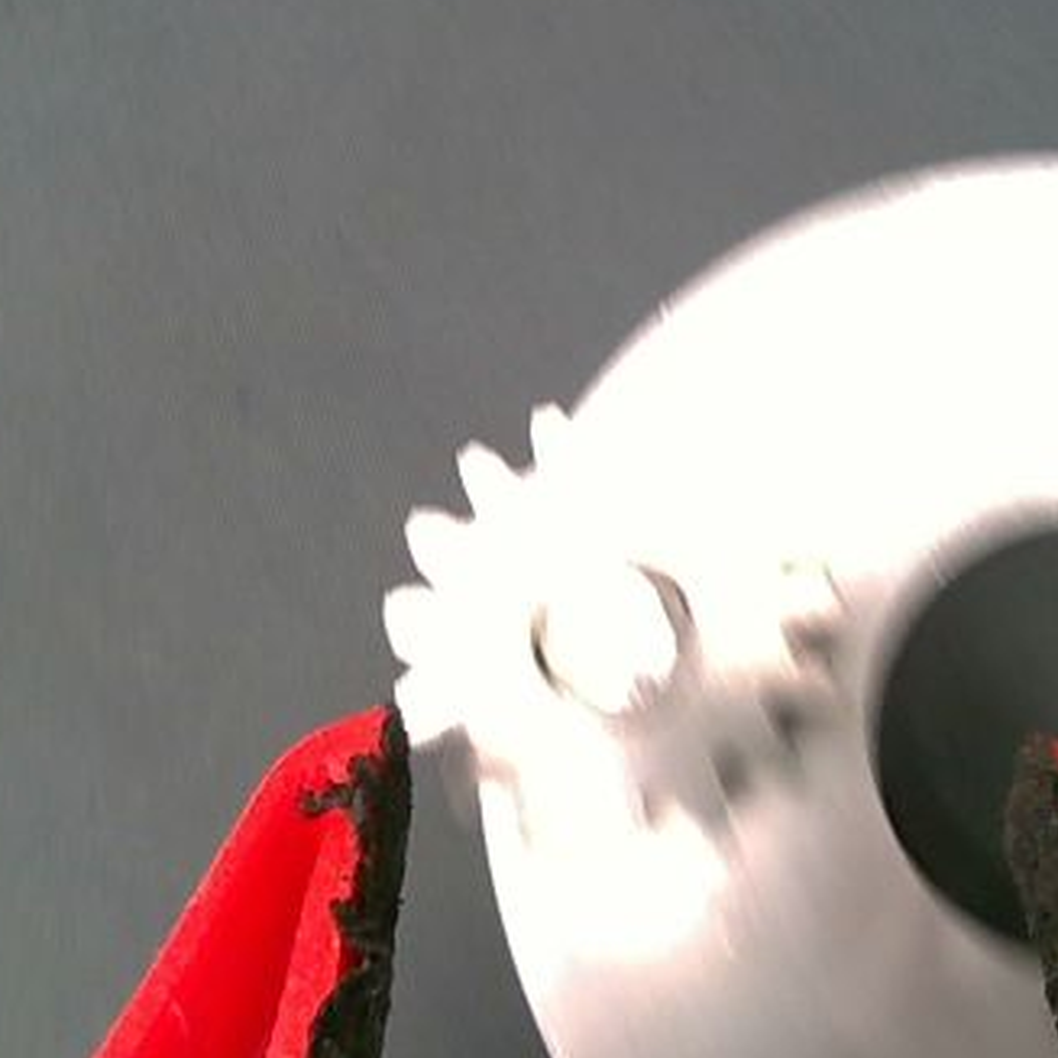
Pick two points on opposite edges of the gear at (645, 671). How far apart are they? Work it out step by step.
Actual size ≈ 5.1 cm
Endpoints: (408, 527), (789, 759)
Apparent size = √((789 − 408)² + (759 − 527)²) = 446 px
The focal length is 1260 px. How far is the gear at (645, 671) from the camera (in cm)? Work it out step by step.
Depth = focal length × actual size / apparent size = 1260 × 5.1 / 446 = 14.4 cm
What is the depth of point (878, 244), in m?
0.15
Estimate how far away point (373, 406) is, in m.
0.15
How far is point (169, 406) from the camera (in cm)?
15.5
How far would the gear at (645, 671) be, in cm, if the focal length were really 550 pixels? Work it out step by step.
Depth = focal length × actual size / apparent size = 550 × 5.1 / 446 = 6.3 cm
